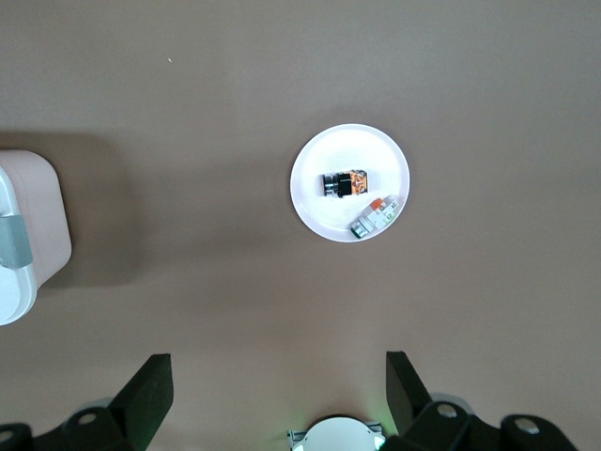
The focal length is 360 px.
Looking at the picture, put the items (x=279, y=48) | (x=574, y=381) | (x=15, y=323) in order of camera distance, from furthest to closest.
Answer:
(x=574, y=381), (x=15, y=323), (x=279, y=48)

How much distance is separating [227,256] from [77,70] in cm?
35.3

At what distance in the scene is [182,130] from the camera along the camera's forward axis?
549 millimetres

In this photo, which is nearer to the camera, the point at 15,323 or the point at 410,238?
the point at 410,238

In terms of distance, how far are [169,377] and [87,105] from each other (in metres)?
0.53

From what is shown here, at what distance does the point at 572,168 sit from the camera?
1.880 ft

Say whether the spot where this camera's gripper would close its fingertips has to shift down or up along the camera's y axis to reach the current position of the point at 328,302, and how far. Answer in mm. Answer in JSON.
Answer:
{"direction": "down", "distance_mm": 72}

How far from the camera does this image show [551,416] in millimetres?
723

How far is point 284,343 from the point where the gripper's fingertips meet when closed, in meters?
0.52

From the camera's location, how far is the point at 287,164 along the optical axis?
568 millimetres

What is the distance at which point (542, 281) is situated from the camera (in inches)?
24.91

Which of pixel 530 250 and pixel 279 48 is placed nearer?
pixel 279 48

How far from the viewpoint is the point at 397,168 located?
565 mm

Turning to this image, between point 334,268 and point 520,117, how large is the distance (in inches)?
14.65

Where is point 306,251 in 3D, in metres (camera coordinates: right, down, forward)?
(0.006, 0.041, 0.611)

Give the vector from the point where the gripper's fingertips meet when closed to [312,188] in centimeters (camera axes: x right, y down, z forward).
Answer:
(2.6, -12.1, 41.1)

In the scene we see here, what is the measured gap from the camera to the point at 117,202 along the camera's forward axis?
0.58m

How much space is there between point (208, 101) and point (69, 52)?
8.09 inches

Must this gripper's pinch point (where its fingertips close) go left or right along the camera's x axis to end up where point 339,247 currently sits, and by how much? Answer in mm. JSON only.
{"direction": "right", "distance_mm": 72}

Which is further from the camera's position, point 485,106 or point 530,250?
point 530,250

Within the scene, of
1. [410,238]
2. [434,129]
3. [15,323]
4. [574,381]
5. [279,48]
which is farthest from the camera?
[574,381]

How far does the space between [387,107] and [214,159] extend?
274mm

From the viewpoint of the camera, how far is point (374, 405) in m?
0.71

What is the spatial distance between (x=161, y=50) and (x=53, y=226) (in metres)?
0.30

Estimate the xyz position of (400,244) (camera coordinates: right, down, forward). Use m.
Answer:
(0.164, 0.030, 0.610)

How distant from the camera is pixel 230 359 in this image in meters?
0.67

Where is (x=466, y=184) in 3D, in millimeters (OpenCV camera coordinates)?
(262, -68, 579)
